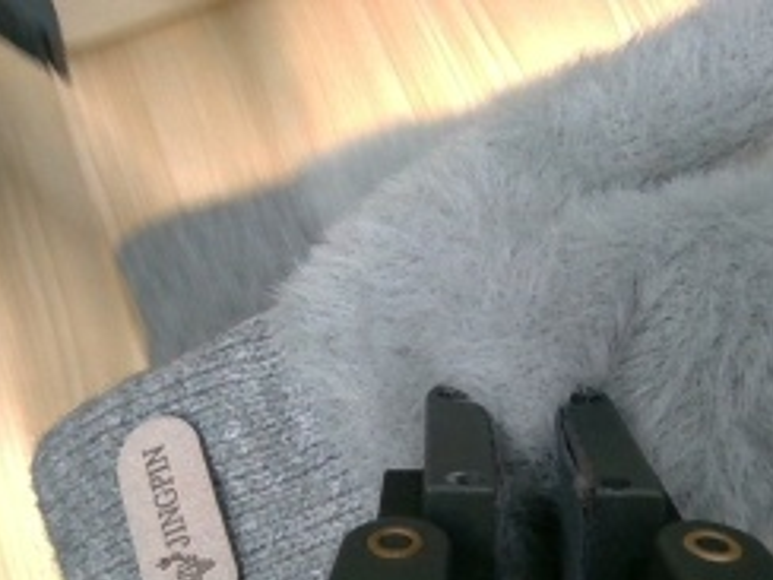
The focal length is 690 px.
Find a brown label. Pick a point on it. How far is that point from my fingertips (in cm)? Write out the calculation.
Where the fingertips would meet: pixel (497, 420), depth ≈ 11.2 cm
Brown label: pixel (178, 537), depth ≈ 9.8 cm
Ahead = object depth − fingertip depth = 9.8 − 11.2 = -1.4 cm
Right of the fingertips ≈ -4.6 cm
Down from the fingertips ≈ 1.6 cm
Total distance = √(ahead² + right² + down²) = √((-1.4)² + (-4.6)² + 1.6²) = 5.1 cm
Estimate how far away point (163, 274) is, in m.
0.19
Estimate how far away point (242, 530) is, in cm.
9.8
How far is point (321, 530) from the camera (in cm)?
9.7
